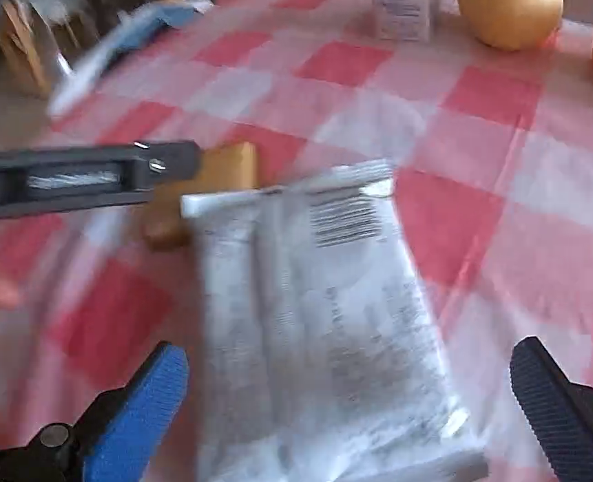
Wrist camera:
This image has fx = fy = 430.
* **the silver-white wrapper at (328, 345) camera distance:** 133 millimeters
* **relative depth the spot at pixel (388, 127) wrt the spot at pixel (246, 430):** 107 millimeters
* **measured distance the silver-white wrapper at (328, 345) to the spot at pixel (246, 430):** 38 millimeters
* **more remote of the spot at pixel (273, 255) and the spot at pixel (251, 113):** the spot at pixel (251, 113)
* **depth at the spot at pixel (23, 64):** 1604 millimeters
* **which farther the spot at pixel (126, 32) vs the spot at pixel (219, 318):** the spot at pixel (126, 32)
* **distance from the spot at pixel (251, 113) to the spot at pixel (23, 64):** 2021 millimeters
